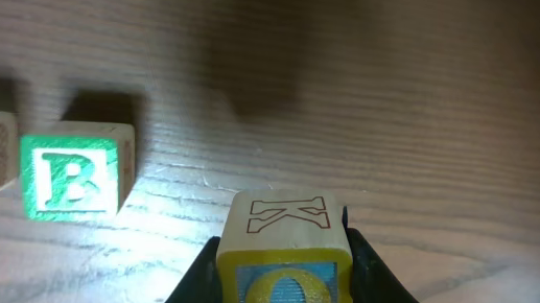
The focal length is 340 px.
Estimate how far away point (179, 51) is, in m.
0.141
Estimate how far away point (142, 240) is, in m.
0.154
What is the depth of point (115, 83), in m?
0.139
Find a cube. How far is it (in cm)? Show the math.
Position in the image: (284, 259)
Opposite edges: (216, 260), (352, 260)
Size in the image = 352 - 216 = 136 px
Physical size ≈ 3.0 cm
Depth = focal length × physical size / size in the image = 340 × 3.0 / 136 = 7.5 cm
